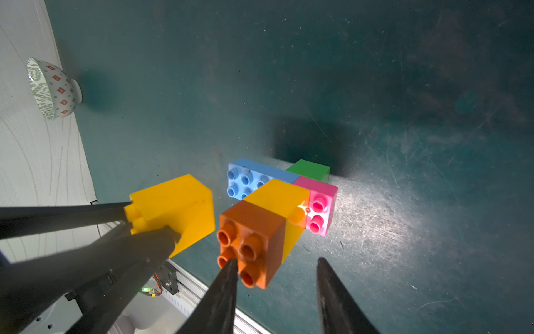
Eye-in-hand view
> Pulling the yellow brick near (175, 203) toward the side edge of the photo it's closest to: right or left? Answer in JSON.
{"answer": "left"}
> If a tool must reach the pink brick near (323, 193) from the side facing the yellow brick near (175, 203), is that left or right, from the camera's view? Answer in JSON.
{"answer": "left"}
